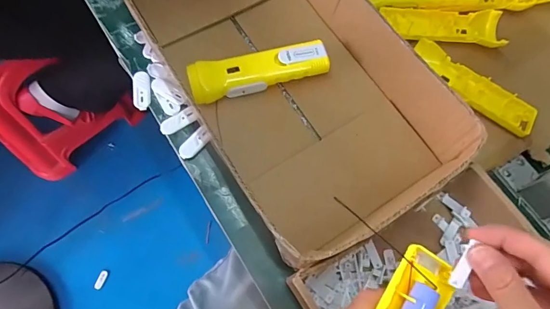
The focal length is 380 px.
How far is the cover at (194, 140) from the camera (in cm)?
44.3
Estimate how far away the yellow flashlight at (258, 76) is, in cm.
44.8
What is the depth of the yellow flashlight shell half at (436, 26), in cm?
49.9
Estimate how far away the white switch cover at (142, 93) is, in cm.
46.6
